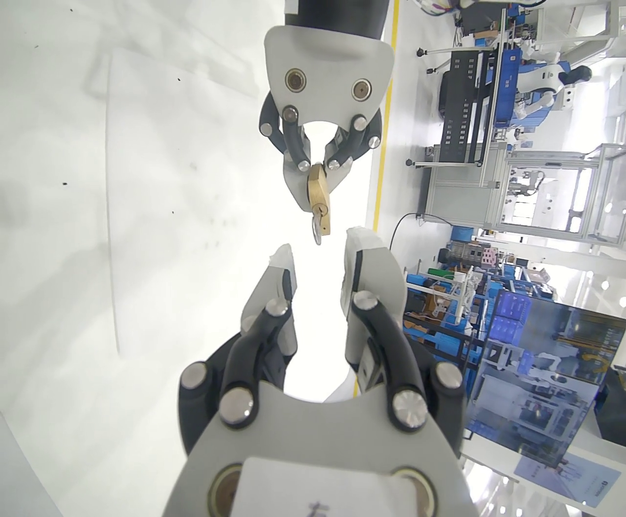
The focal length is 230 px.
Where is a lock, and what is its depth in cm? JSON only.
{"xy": [319, 195], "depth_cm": 15.7}
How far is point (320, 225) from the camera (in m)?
0.165
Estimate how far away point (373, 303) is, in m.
0.090
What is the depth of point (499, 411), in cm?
182.4
